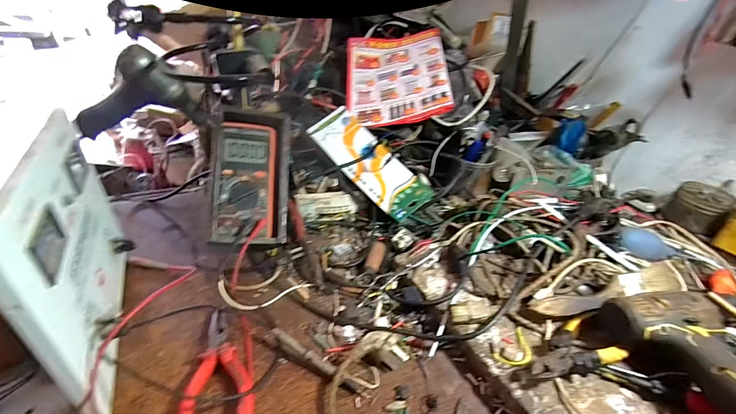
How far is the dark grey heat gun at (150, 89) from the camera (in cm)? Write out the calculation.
Opposite edges: (74, 122), (203, 107)
Real span ≈ 19.2 cm
Apparent span = sqrt((203 - 74)^2 + (122 - 107)^2) = 130 px
Focal length ≈ 350 px
Distance from the camera = focal length * real span / apparent span = 350 * 19.2 / 130 = 51.7 cm
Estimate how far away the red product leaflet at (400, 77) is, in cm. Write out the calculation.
Opposite edges: (346, 79), (450, 79)
Real span ≈ 22.5 cm
Apparent span = 450 - 346 = 104 px
Distance from the camera = focal length * real span / apparent span = 350 * 22.5 / 104 = 75.7 cm
